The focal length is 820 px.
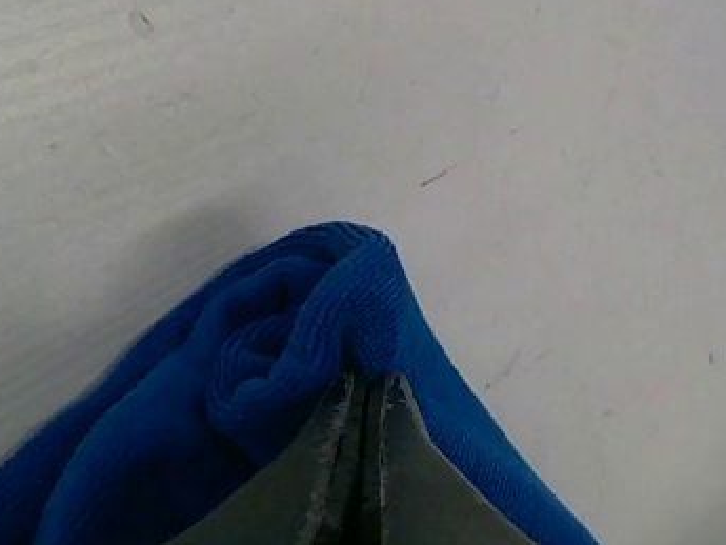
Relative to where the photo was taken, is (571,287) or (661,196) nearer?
(571,287)

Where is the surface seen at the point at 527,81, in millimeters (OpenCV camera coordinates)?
(48, -56, 235)

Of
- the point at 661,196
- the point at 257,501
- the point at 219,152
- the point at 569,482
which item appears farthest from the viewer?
the point at 661,196

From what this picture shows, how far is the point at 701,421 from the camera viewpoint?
285mm

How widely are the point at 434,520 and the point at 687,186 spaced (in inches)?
9.10

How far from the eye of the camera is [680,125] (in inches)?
11.00

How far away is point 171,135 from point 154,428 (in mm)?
61

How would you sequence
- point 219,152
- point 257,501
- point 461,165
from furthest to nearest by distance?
point 461,165 → point 219,152 → point 257,501

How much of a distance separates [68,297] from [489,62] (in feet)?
0.422

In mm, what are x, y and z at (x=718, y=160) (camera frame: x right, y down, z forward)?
(131, -41, 293)

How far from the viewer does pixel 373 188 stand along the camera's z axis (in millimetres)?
203

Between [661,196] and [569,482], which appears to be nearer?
[569,482]

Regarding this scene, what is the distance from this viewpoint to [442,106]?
21.6 cm

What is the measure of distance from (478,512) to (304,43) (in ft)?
0.443

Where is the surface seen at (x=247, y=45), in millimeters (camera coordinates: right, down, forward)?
(-26, -51, 184)

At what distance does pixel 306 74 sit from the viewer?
0.631 feet

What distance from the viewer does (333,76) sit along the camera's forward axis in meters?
0.197

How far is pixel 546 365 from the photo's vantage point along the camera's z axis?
0.239m

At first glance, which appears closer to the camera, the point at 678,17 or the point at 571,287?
the point at 571,287

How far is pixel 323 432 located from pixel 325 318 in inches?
1.37

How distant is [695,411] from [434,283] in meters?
0.129

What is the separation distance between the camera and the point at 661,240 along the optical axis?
10.72 inches

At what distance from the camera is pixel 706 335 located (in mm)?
287
